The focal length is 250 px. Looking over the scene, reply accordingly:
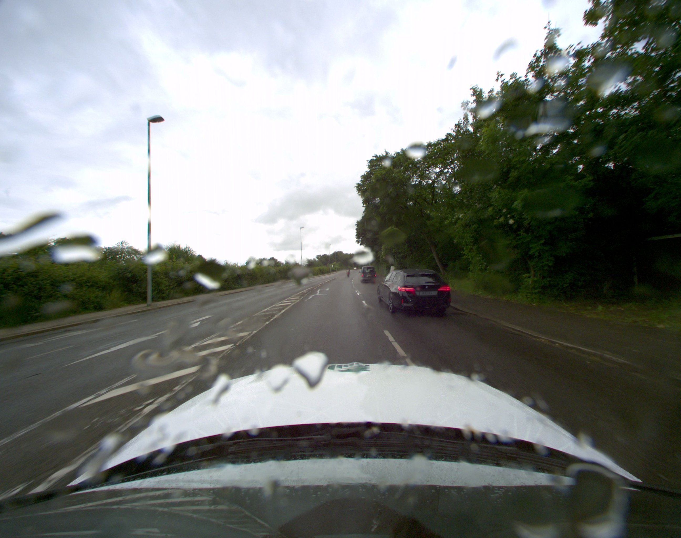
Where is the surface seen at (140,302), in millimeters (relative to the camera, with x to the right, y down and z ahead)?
(-11887, 1995, 14770)

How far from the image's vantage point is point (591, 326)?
5596 mm

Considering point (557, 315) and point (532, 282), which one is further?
point (532, 282)

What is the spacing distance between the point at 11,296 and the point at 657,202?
788 inches

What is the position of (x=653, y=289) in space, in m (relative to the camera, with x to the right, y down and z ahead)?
(11.10, 0.78, 9.17)

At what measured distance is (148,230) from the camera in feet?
44.6

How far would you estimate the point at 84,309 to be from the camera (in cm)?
1171

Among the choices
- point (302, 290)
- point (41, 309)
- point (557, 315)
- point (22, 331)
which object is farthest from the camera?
point (302, 290)

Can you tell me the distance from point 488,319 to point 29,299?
52.7 feet

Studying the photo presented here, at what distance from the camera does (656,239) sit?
29.9ft

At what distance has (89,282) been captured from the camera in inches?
489

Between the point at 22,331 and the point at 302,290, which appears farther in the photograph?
the point at 302,290

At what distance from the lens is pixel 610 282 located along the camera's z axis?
9.63 metres

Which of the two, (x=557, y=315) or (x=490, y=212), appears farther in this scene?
(x=490, y=212)

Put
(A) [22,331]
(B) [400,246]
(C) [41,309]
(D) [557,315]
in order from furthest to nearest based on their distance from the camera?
1. (B) [400,246]
2. (C) [41,309]
3. (A) [22,331]
4. (D) [557,315]

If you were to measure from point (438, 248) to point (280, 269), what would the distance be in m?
29.2

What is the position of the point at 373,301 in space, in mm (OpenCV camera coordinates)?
(1276, 1516, 11607)

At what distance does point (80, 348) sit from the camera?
18.4 feet

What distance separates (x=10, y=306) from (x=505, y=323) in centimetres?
1598

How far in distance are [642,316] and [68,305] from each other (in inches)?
770

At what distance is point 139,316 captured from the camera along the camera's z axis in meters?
10.3

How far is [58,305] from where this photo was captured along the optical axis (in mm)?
10127

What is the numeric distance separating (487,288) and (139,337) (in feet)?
43.3
